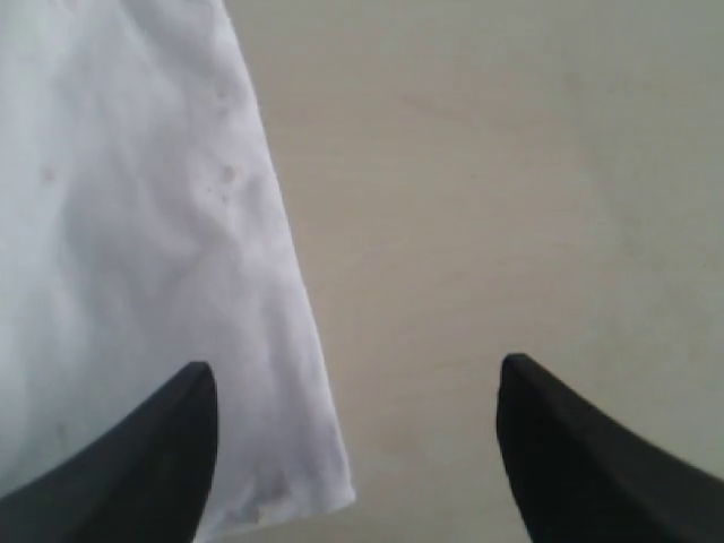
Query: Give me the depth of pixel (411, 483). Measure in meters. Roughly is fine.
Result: 0.16 meters
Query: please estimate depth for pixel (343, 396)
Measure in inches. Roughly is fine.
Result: 7 inches
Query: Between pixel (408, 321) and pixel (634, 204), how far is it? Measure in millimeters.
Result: 91 millimeters
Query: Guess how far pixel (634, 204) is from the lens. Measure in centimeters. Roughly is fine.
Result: 20 centimeters
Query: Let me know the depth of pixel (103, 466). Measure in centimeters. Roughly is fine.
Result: 8 centimeters
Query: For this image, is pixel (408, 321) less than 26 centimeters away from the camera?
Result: yes
